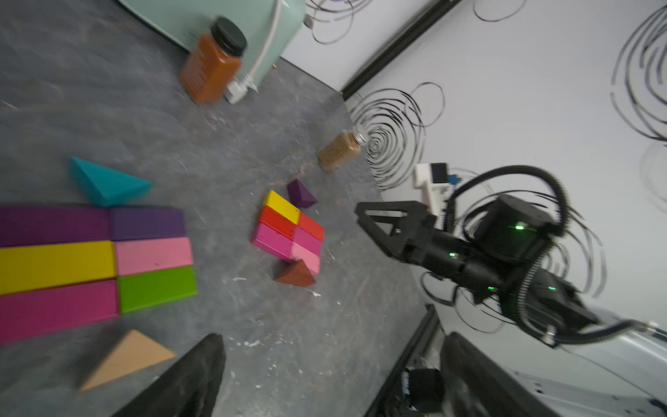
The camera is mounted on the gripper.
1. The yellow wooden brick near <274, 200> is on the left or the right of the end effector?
left
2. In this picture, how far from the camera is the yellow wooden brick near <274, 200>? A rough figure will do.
approx. 14 in
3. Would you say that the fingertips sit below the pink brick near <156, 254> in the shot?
yes
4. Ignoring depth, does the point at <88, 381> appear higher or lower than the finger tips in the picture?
lower
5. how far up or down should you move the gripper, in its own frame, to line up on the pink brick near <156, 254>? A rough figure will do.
2 in down
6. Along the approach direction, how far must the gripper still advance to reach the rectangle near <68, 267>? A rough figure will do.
approx. 3 in
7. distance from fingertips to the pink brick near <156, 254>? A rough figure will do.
approx. 8 in
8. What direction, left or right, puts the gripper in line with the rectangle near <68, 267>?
left
